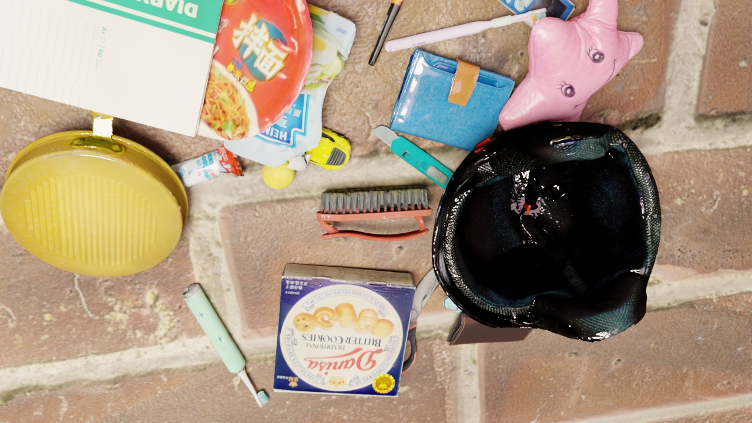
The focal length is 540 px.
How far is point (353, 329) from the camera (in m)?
0.734
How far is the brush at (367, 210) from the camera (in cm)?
69.5
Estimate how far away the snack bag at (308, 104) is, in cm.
62.2
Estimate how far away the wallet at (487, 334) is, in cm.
79.0
